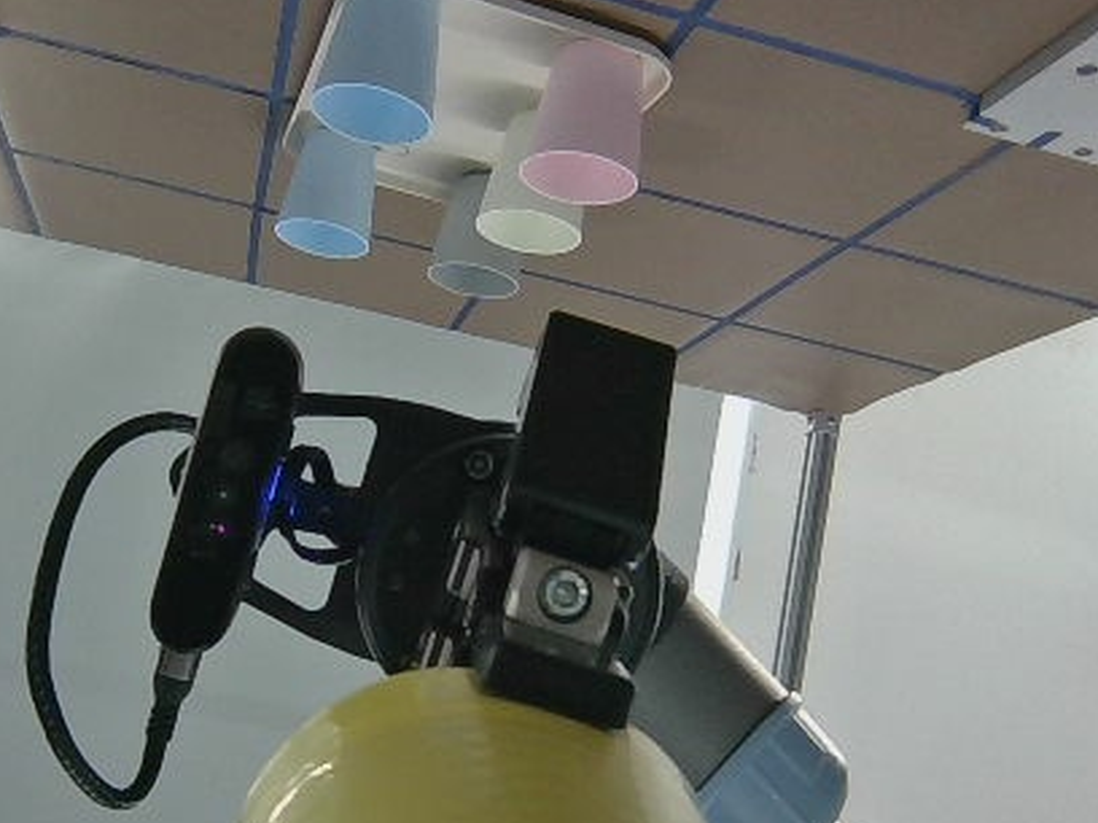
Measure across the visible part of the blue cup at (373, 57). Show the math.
Actual span ≈ 6.3 cm
Endpoints: (333, 45), (433, 75)
Apparent span = √((433 - 333)² + (75 - 45)²) = 104 px
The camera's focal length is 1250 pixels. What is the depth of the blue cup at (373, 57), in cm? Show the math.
Depth = focal length × actual span / apparent span = 1250 × 6.3 / 104 = 75.7 cm
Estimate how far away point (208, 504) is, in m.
0.329
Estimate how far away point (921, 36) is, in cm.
73.2
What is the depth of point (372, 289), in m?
1.374
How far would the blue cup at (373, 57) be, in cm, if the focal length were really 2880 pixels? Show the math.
Depth = focal length × actual span / apparent span = 2880 × 6.3 / 104 = 174.5 cm
